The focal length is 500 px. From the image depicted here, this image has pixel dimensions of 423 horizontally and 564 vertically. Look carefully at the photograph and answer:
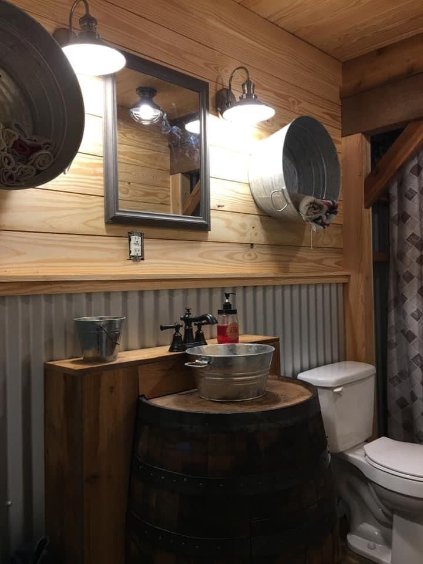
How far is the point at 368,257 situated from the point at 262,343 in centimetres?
114

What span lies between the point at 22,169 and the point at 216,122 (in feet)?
3.21

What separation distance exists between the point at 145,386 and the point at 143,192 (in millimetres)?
710

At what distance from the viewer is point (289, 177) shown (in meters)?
2.38

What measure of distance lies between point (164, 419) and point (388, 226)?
247 cm

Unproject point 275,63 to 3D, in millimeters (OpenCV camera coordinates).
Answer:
(305, -1047, 2393)

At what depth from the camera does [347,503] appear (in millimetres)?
2287

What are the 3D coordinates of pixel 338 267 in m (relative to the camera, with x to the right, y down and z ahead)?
(0.70, -0.08, 2.75)

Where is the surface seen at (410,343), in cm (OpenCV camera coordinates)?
(114, 35, 286)

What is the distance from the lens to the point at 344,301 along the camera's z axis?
2.76m

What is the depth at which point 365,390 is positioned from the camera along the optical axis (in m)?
2.37

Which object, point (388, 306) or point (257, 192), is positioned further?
point (388, 306)

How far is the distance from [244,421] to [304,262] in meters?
1.39

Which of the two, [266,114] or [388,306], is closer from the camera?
[266,114]

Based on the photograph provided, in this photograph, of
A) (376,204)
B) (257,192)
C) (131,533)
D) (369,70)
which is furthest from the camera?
(376,204)

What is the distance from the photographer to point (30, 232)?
152cm

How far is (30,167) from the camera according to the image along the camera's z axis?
141 centimetres

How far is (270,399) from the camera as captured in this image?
145 centimetres

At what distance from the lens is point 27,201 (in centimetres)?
152

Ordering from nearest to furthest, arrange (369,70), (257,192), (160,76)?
(160,76) → (257,192) → (369,70)

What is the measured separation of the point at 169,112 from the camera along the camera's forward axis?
1.91 m

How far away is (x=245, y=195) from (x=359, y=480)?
1390mm

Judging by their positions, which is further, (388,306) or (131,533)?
(388,306)
